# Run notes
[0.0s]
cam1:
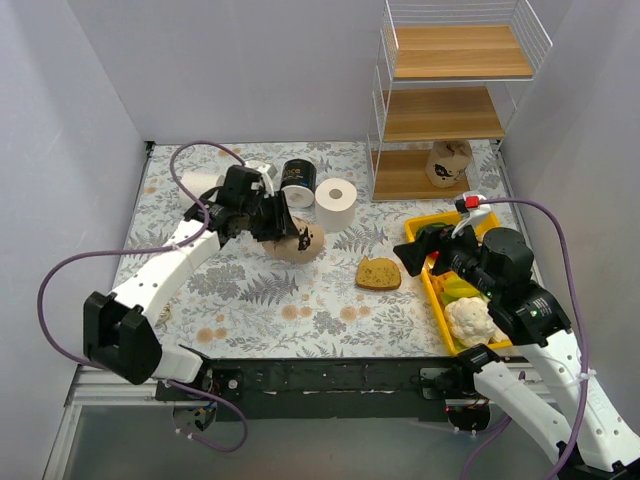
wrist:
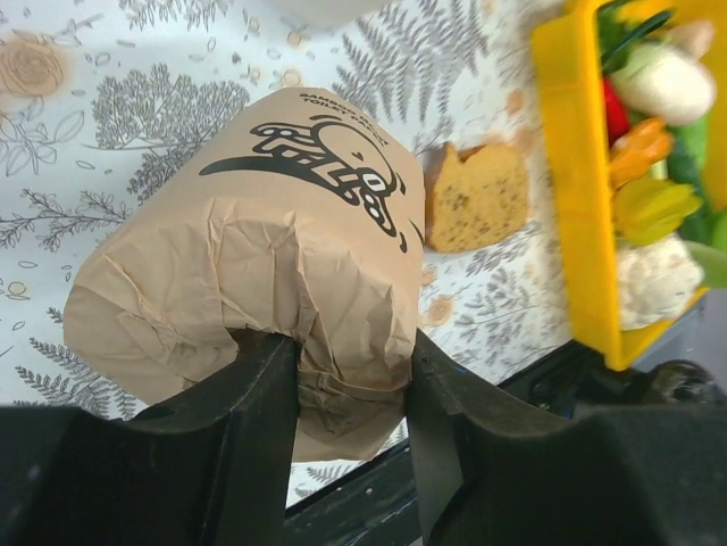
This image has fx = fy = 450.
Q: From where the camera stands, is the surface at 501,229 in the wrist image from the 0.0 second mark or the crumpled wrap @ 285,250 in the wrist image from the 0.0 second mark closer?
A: It looks like the crumpled wrap @ 285,250 in the wrist image from the 0.0 second mark is nearer.
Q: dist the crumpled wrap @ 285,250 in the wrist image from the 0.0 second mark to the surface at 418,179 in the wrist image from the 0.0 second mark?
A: Roughly 9.1 cm in a straight line.
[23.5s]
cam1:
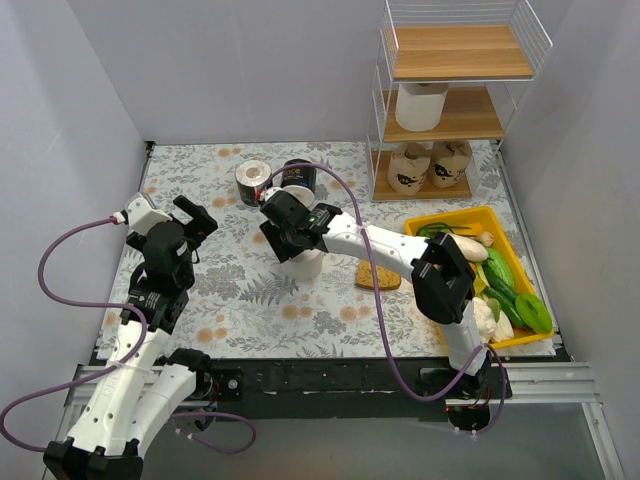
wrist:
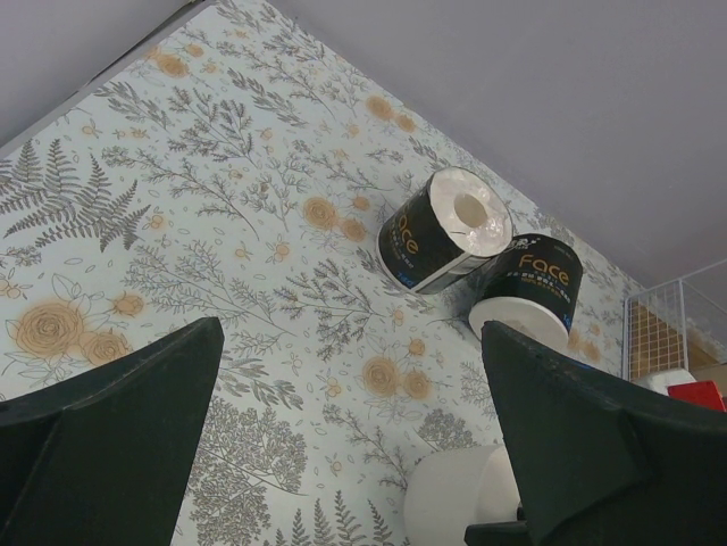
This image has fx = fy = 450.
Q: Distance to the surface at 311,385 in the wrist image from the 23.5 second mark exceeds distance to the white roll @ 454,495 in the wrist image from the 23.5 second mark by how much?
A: 6.4 cm.
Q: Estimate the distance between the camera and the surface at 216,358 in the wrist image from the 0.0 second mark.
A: Its depth is about 12.6 cm.
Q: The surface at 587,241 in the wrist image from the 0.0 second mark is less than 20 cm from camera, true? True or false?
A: False.
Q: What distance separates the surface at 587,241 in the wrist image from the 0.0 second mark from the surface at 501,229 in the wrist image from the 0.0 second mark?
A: Looks like 10.8 cm.
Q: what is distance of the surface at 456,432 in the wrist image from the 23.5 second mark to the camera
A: Estimated at 44.5 cm.
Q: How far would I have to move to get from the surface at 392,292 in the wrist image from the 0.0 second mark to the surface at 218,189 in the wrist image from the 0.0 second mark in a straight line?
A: Close to 5.2 cm.
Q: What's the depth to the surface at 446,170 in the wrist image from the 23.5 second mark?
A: 43.8 cm, roughly.
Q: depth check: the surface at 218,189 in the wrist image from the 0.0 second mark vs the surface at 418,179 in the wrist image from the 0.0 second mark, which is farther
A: I'd go with the surface at 418,179 in the wrist image from the 0.0 second mark.
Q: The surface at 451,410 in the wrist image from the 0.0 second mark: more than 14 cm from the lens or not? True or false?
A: False.
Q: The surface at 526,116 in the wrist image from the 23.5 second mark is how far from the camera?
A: Around 58.7 cm.
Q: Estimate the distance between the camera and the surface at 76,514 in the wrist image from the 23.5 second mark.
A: That's 7.4 cm.
